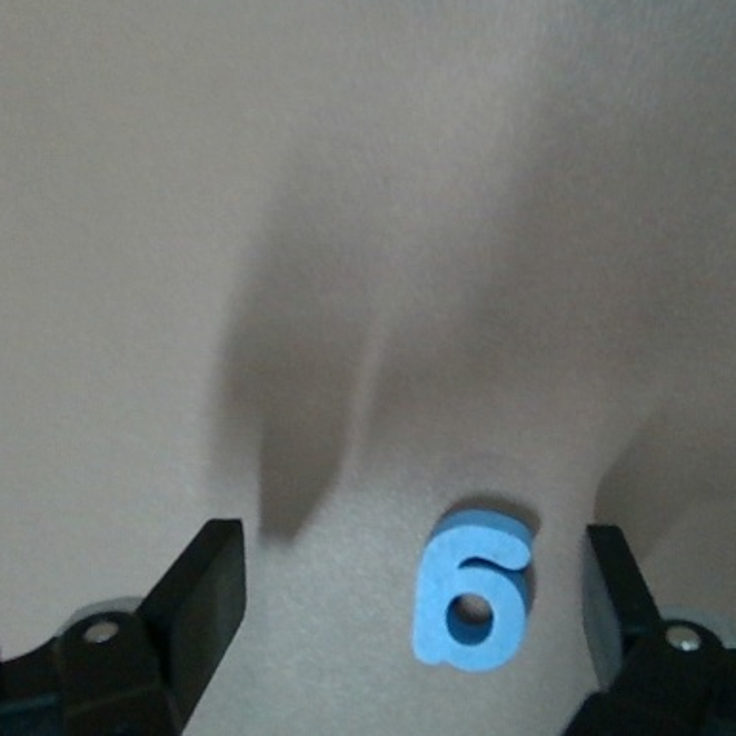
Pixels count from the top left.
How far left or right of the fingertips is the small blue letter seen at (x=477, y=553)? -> right by 14 mm
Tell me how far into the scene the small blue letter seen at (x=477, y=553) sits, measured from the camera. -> about 153 mm
